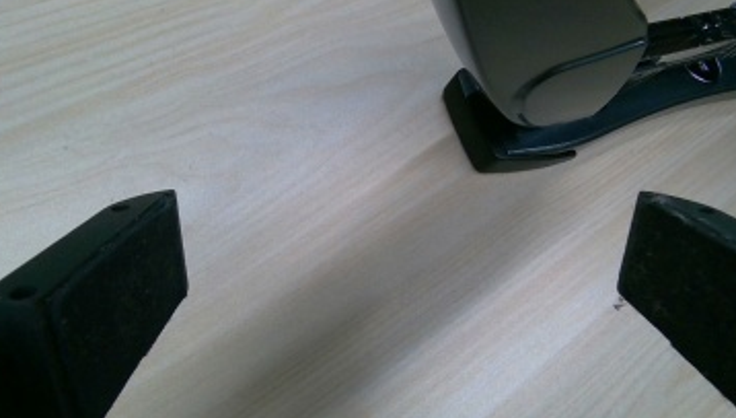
Query: How far away from the viewer does the spot at [395, 359] sit? Tell me briefly.
Result: 6.5 inches.
Query: How far off is the spot at [599, 188] from whoever took this picture? Answer in a sentence.
Result: It's about 8.1 inches away.
Query: What is the distance between the camera and the spot at [99, 161]? Tell me briefly.
Result: 6.6 inches from the camera.
Query: Hey, which is nearer the camera, the spot at [221, 66] or the spot at [13, 241]? Answer in a sentence.
Result: The closer one is the spot at [13, 241].
Query: In this picture, how far from the camera is the spot at [155, 375]? Tell me briefly.
Result: Maybe 5.8 inches.
